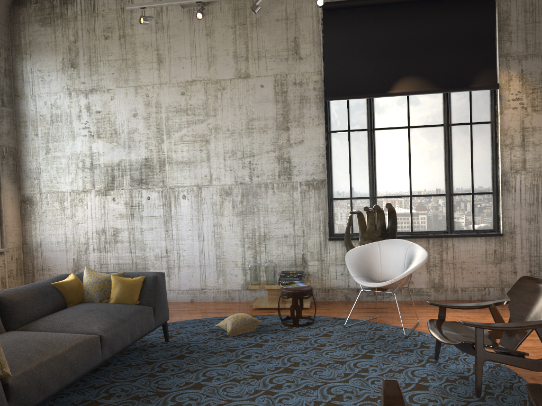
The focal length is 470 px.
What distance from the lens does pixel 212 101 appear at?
739 centimetres

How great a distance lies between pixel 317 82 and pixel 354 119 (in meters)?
0.79

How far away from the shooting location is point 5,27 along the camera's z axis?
776 centimetres

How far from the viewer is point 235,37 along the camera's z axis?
7.29 meters

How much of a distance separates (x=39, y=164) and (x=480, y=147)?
7037mm

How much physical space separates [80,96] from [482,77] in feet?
20.5

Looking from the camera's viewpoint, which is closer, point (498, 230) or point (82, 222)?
point (498, 230)

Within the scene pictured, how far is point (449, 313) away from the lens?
6211 millimetres

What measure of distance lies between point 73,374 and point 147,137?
4.76 m

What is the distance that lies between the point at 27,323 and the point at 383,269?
13.2 feet

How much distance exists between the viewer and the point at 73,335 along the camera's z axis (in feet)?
12.5

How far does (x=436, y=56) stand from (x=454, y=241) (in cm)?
273

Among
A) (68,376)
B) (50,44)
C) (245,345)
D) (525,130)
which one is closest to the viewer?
(68,376)

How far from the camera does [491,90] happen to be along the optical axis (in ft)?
22.5

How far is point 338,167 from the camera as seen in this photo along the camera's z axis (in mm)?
7239

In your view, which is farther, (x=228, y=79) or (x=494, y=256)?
(x=228, y=79)

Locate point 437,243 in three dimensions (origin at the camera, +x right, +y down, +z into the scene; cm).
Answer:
(248, 38, 696)

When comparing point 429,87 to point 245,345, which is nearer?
point 245,345

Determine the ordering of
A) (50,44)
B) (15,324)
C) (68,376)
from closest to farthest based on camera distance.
(68,376), (15,324), (50,44)

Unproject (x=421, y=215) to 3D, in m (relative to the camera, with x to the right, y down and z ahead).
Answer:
(2.27, -0.03, 7.08)

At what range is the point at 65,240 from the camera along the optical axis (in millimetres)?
7860

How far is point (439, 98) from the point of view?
6978 mm

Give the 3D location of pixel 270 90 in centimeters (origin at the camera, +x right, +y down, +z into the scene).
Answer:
(0, -197, 724)
